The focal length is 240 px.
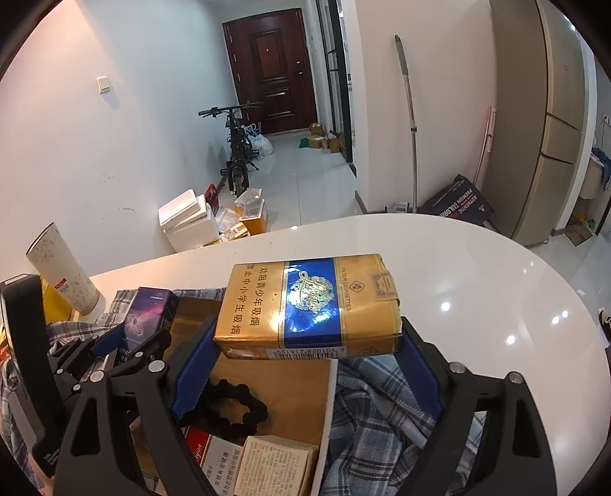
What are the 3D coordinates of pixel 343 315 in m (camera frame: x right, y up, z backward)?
(0.017, -0.026, -0.098)

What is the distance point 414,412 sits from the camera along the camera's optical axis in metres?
0.133

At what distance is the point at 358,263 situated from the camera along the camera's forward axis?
12.0cm

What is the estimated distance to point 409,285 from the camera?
0.861ft

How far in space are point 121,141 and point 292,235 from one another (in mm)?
1153

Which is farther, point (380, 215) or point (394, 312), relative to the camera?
point (380, 215)

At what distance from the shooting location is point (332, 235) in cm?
34.4

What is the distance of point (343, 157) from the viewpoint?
240.1 centimetres

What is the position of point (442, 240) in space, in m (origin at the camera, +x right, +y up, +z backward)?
(0.205, 0.021, -0.306)

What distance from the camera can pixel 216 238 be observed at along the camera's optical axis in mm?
1333

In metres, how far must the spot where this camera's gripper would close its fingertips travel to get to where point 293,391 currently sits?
0.095

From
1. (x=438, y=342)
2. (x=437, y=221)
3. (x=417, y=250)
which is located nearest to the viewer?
(x=438, y=342)

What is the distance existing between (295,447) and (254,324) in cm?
9.5

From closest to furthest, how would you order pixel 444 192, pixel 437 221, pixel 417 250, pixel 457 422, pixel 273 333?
1. pixel 457 422
2. pixel 273 333
3. pixel 417 250
4. pixel 437 221
5. pixel 444 192

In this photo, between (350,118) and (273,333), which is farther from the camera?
(350,118)

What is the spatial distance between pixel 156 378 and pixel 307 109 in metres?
3.984

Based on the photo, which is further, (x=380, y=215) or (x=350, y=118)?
(x=350, y=118)

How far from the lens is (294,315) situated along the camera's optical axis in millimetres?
101

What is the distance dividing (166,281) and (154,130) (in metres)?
1.347

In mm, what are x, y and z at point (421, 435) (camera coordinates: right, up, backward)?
(88, -137, -121)

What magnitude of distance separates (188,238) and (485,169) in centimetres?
201.3

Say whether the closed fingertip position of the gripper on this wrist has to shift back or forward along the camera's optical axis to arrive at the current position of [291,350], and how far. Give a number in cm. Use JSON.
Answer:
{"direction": "back", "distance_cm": 3.4}

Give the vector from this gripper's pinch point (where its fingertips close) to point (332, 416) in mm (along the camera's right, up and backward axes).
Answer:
(23, -100, -34)

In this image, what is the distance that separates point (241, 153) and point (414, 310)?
7.284ft

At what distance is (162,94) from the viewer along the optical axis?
111.2cm

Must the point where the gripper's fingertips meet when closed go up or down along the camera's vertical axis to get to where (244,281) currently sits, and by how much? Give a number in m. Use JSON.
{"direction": "up", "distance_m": 0.023}

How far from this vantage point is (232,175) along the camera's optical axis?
162.2 centimetres
